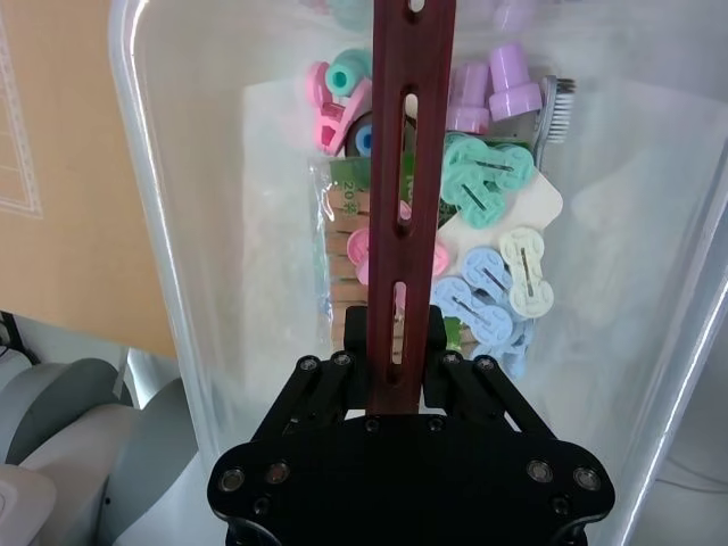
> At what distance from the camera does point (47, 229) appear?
44.6 centimeters
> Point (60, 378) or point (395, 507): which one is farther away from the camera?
point (60, 378)
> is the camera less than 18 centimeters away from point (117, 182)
no
